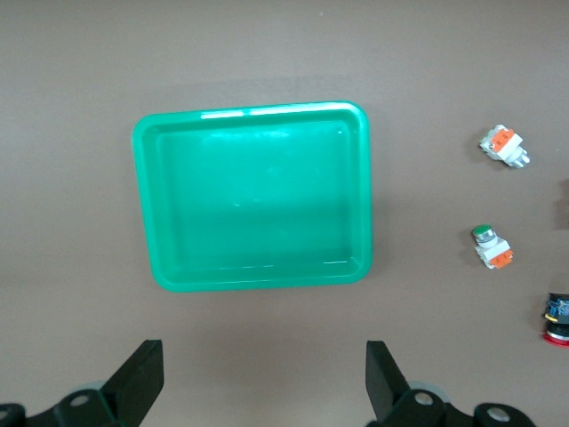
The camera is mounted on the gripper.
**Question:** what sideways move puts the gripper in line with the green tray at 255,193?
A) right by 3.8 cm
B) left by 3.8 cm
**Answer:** B)

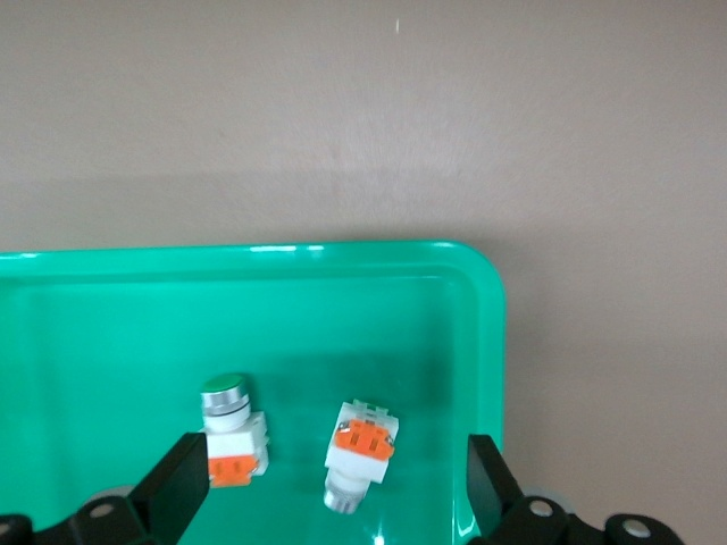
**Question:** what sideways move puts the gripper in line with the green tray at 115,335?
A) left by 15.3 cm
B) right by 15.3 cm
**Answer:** A)

